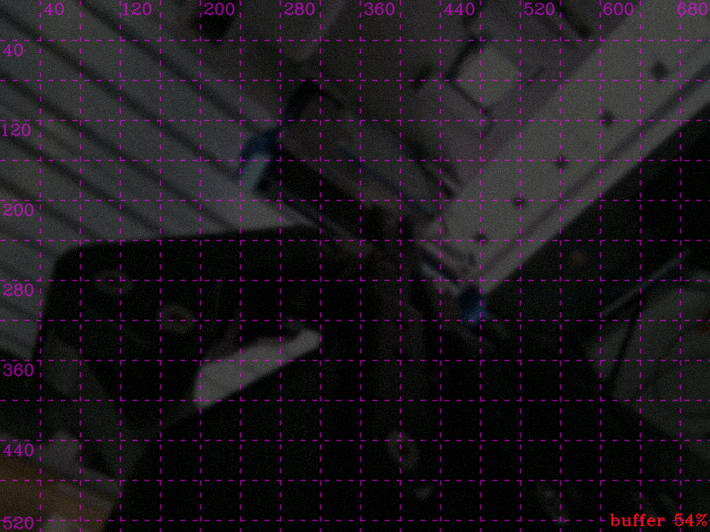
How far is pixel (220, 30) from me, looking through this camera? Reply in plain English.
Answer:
Around 25.5 cm.
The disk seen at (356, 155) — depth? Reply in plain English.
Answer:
Roughly 20.5 cm.
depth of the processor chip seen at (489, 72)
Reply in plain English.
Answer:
Close to 27.1 cm.
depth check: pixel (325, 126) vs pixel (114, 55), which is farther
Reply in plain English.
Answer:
That's pixel (114, 55).
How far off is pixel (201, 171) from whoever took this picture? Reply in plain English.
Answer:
It's 32.7 cm away.
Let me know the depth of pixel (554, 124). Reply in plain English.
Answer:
Pixel (554, 124) sits about 30.1 cm away.
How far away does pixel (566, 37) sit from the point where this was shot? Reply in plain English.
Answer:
Looks like 25.0 cm.
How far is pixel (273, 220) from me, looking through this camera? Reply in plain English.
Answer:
Looks like 34.5 cm.
